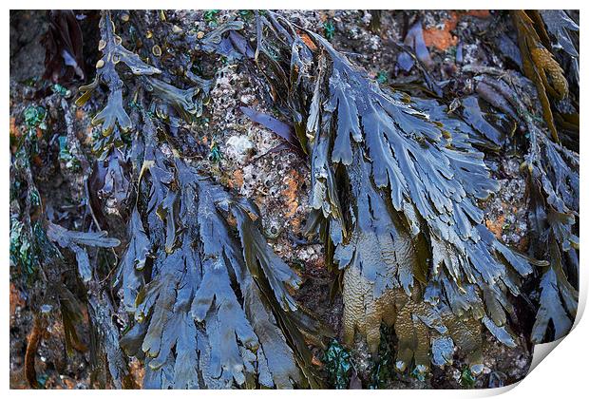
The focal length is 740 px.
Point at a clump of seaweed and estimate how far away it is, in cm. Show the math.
Pixel: (198, 263)
Edges: (104, 15), (252, 386)
Span in pixels = √((252 − 104)² + (386 − 15)²) = 399 px
True span ≈ 37.0 cm
Depth = focal length × true span ÷ span in pixels = 740 × 37.0 ÷ 399 = 68.6 cm
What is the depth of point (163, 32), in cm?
73.2
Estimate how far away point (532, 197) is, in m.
0.74
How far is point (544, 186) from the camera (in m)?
0.73
